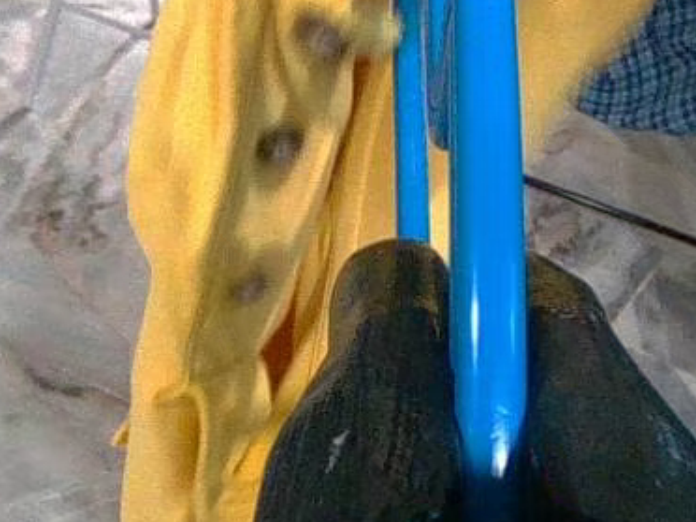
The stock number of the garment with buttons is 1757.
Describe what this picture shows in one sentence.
Two black gripper fingers are at a shiny blue bar in front of a yellow garment with buttons, above a grey marbled floor.
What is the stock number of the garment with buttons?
Stock number 1757
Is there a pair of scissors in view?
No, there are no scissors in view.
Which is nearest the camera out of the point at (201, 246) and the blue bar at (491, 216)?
The blue bar at (491, 216).
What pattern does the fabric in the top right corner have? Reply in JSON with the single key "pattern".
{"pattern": "checked"}
